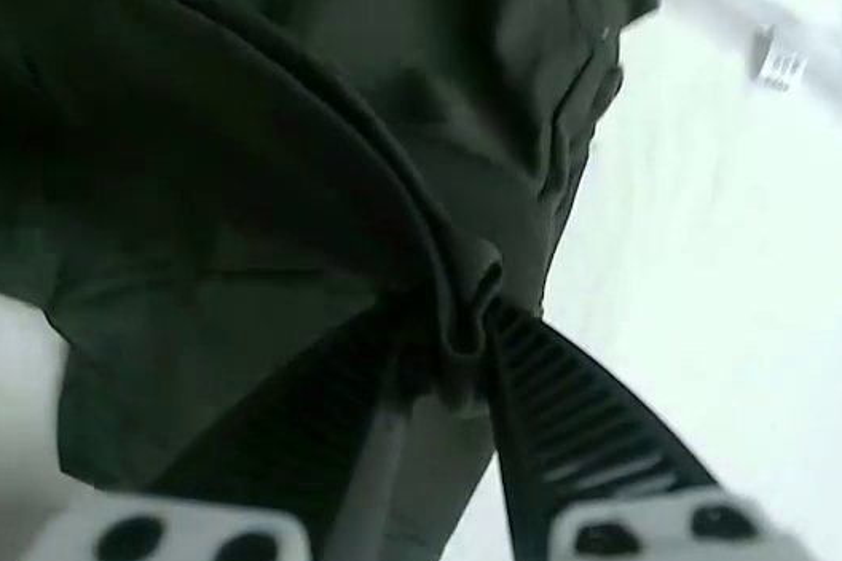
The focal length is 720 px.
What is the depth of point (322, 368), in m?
0.11
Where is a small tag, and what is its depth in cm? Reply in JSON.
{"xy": [783, 67], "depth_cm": 23.6}
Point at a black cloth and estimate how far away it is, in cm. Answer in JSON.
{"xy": [383, 58], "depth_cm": 19.5}
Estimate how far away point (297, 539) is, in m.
0.07
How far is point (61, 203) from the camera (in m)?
0.18
